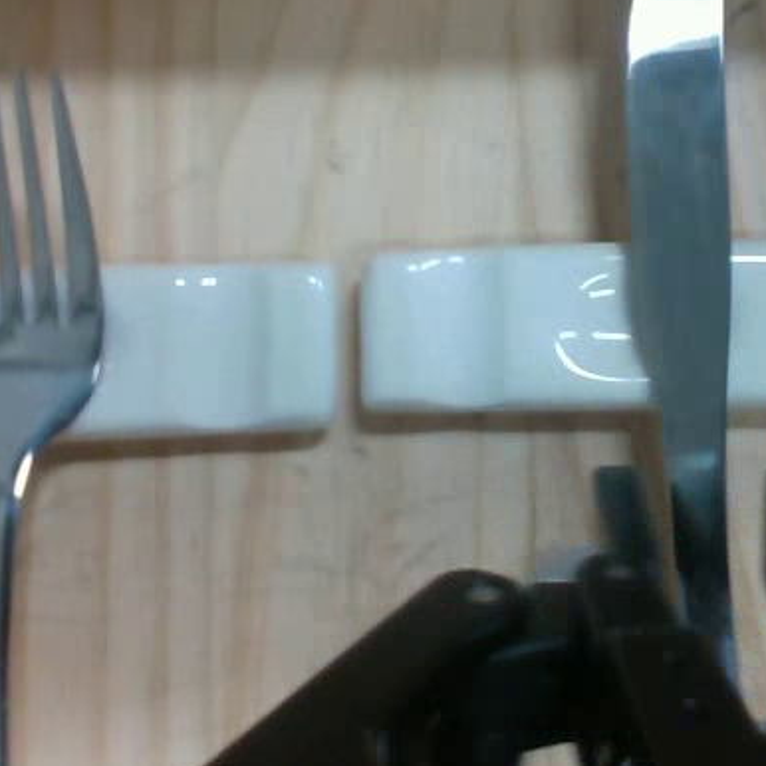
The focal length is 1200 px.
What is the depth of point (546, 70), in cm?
25.9
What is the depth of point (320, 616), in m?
0.232
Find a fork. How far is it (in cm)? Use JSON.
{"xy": [24, 362], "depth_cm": 22.9}
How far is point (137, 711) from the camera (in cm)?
22.8
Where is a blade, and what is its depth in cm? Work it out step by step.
Location: (677, 149)
Opposite edges: (629, 277), (729, 276)
Apparent span = √((729 − 629)² + (277 − 276)²) = 100 px
Real span ≈ 2.0 cm
Distance = focal length × real span ÷ apparent span = 1200 × 2.0 ÷ 100 = 24.0 cm
